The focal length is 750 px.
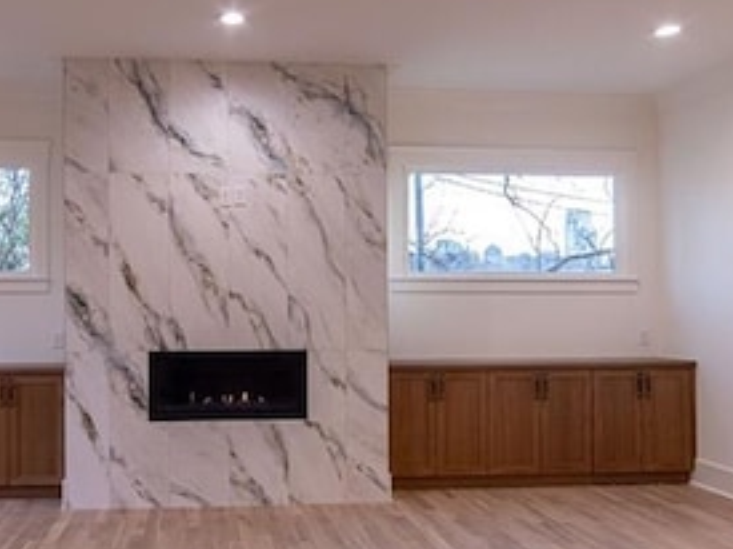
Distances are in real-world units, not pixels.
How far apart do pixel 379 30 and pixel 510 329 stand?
110 inches

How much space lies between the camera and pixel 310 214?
5390 mm

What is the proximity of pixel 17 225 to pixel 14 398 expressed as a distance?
144 centimetres

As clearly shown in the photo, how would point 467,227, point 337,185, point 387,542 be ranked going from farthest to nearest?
1. point 467,227
2. point 337,185
3. point 387,542

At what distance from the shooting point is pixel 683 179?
645 centimetres

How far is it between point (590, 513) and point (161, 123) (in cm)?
394

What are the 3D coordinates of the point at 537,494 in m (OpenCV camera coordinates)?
(1.22, 1.64, 5.76)

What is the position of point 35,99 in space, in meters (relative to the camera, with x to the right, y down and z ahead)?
(-2.62, -1.38, 5.64)

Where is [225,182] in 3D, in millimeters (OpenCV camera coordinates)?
(-1021, -647, 5238)

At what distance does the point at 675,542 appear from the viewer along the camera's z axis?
4639 mm

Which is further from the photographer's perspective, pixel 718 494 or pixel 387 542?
pixel 718 494

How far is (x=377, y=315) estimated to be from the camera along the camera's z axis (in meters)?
5.49

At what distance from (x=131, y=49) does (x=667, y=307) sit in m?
4.72

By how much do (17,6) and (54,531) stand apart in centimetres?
313

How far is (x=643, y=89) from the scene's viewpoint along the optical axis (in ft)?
21.5

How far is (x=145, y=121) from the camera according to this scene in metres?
5.11

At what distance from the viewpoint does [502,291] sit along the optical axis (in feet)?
21.1

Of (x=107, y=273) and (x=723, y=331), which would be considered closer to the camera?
(x=107, y=273)

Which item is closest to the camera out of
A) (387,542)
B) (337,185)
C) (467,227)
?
(387,542)

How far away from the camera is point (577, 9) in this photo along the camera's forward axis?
4621 mm

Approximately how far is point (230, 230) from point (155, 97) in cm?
107

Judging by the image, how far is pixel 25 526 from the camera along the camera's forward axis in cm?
445

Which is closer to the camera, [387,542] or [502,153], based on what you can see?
[387,542]
